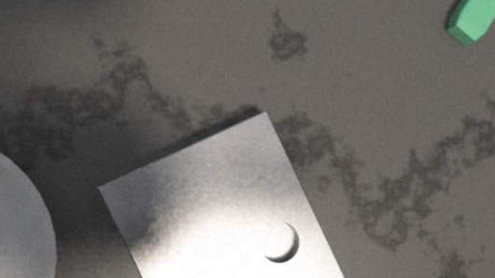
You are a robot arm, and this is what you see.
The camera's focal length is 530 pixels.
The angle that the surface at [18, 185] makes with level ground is 59 deg.
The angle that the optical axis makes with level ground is 77 deg.
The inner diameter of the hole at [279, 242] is 0.016 m.
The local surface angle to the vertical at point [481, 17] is 90 deg.
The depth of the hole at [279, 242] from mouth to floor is 0.006 m.
